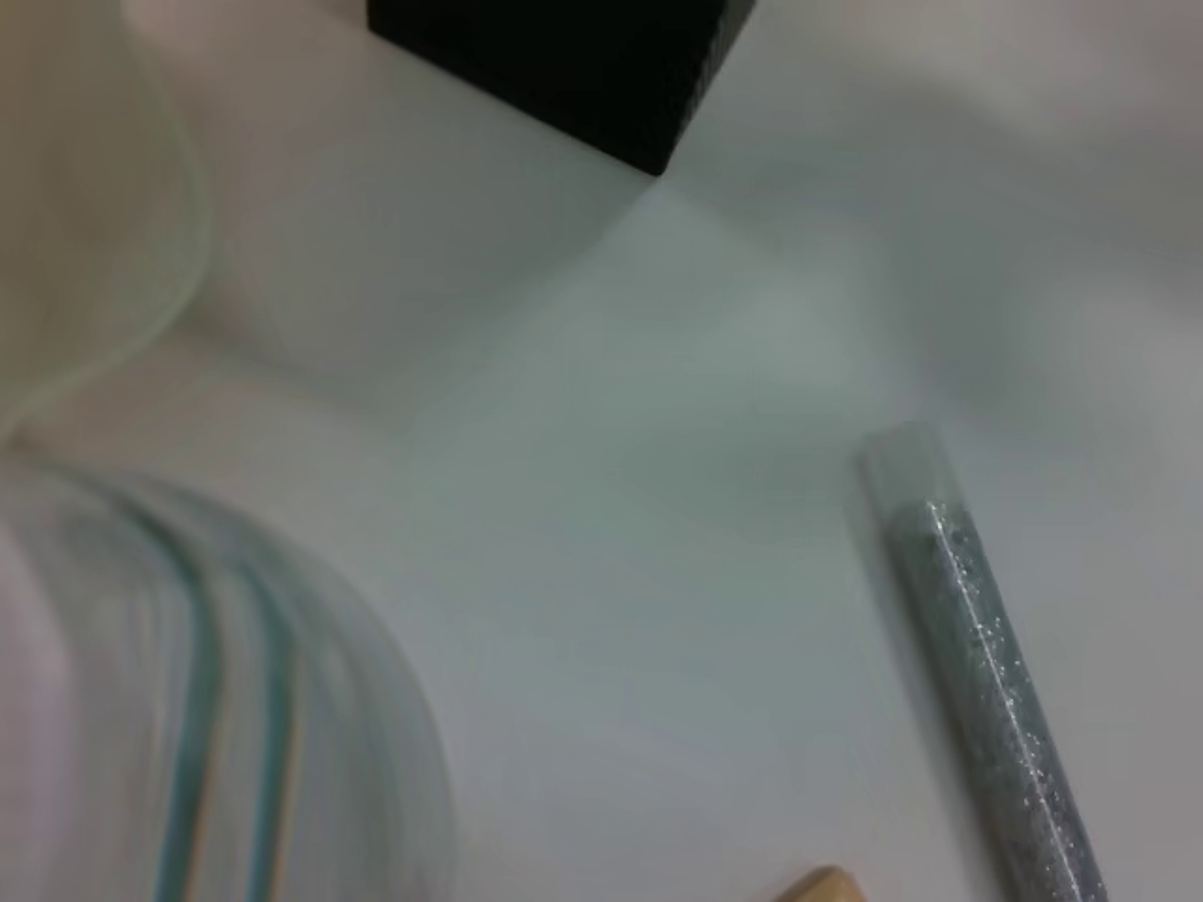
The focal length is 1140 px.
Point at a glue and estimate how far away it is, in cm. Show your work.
Location: (978, 677)
Edge pixels: (934, 688), (1020, 656)
Span in the image = √((1020 - 934)² + (688 - 656)²) = 92 px
Real span ≈ 1.6 cm
Depth = focal length · real span / span in the image = 1140 · 1.6 / 92 = 19.8 cm
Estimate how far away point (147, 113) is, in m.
0.22
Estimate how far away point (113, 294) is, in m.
0.21
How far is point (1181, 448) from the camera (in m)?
0.24
